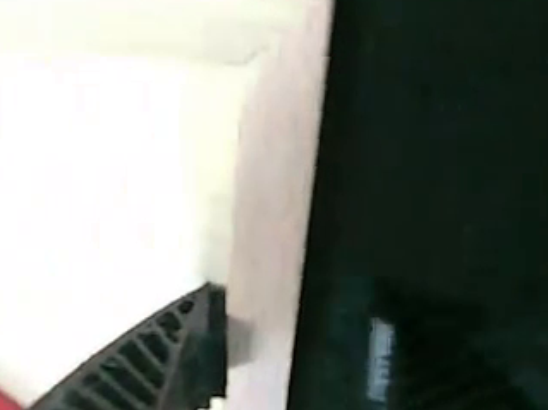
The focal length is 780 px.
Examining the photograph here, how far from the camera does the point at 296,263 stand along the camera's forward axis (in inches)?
4.43

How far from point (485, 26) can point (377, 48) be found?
0.014 meters

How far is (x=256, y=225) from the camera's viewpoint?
0.359ft

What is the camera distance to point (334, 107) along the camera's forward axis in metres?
0.104

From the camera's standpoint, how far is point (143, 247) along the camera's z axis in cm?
11.6

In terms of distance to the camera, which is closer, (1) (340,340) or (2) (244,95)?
(2) (244,95)

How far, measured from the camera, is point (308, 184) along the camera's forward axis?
0.348 ft

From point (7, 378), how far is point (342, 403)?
56mm

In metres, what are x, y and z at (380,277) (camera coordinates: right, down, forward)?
(0.016, 0.011, 0.118)

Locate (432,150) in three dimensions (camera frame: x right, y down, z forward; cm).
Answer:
(2.2, -0.7, 10.6)

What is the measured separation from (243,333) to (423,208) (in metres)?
0.033

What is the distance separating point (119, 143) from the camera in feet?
0.348

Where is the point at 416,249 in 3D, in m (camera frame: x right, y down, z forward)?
(0.021, 0.007, 0.115)

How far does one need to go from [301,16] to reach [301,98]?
0.011 metres

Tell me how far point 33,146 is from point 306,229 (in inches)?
1.55

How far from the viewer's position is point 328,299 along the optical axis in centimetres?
12.0

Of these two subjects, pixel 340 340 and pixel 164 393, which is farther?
pixel 340 340

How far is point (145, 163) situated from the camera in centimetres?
10.8

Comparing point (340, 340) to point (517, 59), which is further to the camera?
point (340, 340)

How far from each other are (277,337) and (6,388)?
4.9cm

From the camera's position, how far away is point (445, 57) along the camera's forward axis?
0.326 ft
